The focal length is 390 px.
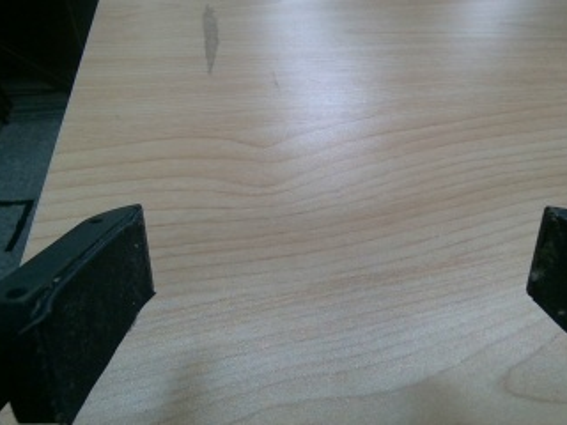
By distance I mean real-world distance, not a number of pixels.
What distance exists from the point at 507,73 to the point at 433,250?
0.523ft

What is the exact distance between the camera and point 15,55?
3.900 ft

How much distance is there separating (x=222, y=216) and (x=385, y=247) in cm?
6.9

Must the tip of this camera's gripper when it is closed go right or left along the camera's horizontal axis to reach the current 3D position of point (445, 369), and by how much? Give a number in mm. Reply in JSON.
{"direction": "right", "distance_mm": 39}

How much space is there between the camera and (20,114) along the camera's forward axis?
137.6 centimetres

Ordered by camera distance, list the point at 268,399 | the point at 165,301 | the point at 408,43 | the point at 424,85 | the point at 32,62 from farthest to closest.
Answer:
the point at 32,62 > the point at 408,43 > the point at 424,85 > the point at 165,301 > the point at 268,399

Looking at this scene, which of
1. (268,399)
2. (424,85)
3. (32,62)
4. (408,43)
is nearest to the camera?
(268,399)

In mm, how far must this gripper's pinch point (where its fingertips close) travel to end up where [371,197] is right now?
68

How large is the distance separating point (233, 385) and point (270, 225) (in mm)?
65

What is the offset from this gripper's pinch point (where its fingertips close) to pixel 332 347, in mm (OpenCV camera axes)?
(2, 44, 19)

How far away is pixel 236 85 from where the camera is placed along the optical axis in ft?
0.749

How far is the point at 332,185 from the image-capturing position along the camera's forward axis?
17.8cm

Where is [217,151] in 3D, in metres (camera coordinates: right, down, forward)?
(-0.033, -0.030, 0.192)

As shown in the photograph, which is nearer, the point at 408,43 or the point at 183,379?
the point at 183,379

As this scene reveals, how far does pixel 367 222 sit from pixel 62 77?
139.7cm

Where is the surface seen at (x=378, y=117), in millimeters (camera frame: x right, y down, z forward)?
(52, -52, 210)

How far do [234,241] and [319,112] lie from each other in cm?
9.6

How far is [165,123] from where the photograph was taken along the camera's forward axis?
0.205 meters

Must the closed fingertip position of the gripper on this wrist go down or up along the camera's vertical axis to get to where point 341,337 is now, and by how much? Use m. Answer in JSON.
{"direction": "down", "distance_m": 0.041}

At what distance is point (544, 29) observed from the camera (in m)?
0.282

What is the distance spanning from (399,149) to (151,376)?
5.86 inches

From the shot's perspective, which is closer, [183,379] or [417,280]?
[183,379]

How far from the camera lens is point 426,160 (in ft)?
0.619

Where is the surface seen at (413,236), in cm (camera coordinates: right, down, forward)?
(5.5, 1.0, 15.9)

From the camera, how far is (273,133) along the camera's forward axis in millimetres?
201

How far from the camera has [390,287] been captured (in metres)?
0.144
